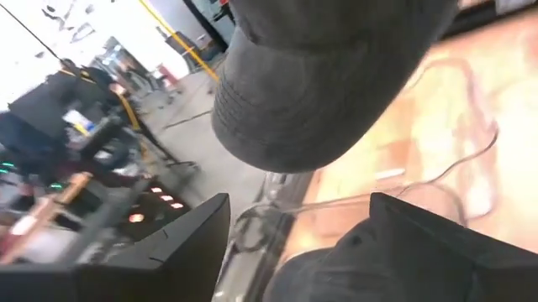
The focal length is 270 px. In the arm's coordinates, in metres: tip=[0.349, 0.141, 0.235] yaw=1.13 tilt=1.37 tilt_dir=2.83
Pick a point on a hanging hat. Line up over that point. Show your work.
Hanging hat: at (328, 85)
Going straight down, the gripper lands: below the image
Error right in the image ≈ 0.031 m
Error up in the image ≈ 0.056 m
Image right, in the arm's axes = (cos(yaw), sin(yaw)) = (cos(1.13), sin(1.13)) = (0.427, 0.904)
Image up, in the arm's axes = (-sin(yaw), cos(yaw)) = (-0.904, 0.427)
Move = error right * image right + error up * image up = 0.031 * (0.427, 0.904) + 0.056 * (-0.904, 0.427) = (-0.037, 0.052) m
Target = tip + move = (0.349, 0.141) + (-0.037, 0.052) = (0.312, 0.193) m
Distance to move = sqrt((-0.037)^2 + 0.052^2) = 0.064 m
Lined up before moving (within 0.02 m)? 0.064 >= 0.02, so no
